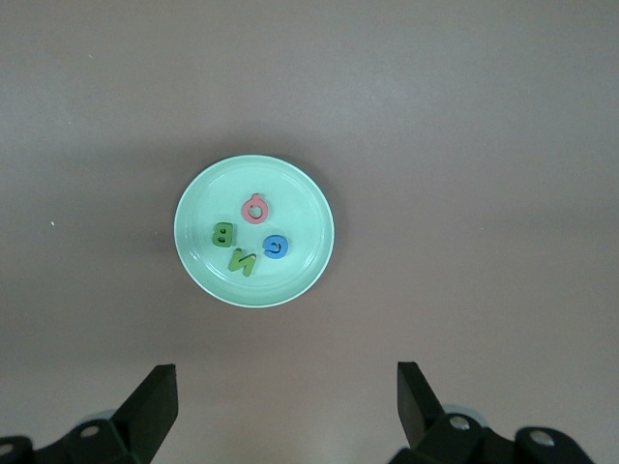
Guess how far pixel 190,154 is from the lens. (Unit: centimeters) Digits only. 46.0
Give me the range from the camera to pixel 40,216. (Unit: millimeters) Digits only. 473
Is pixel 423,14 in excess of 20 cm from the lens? yes
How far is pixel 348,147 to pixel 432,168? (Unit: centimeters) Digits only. 11.2
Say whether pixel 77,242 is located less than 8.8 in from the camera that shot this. no
